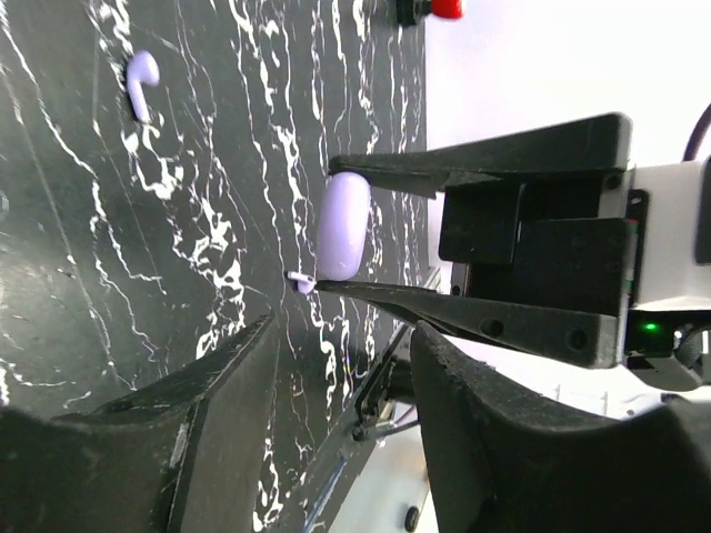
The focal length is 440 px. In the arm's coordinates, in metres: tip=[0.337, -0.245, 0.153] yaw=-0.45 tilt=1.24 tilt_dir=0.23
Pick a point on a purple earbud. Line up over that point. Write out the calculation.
Purple earbud: at (141, 71)
Where the gripper would land: (78, 281)
Error right in the picture ≈ 0.039 m
Error up in the picture ≈ 0.099 m
Picture right, in the arm's axes = (cos(yaw), sin(yaw)) = (cos(-0.45), sin(-0.45)) = (0.900, -0.435)
Picture up, in the arm's axes = (-sin(yaw), cos(yaw)) = (0.435, 0.900)
Move = error right × picture right + error up × picture up = 0.039 × (0.900, -0.435) + 0.099 × (0.435, 0.900) = (0.078, 0.072) m
Target = tip + move = (0.337, -0.245) + (0.078, 0.072) = (0.415, -0.173) m
Distance to move = √(0.078² + 0.072²) = 0.106 m
Lined up to begin with (within 0.02 m)? 0.106 ≥ 0.02, so no
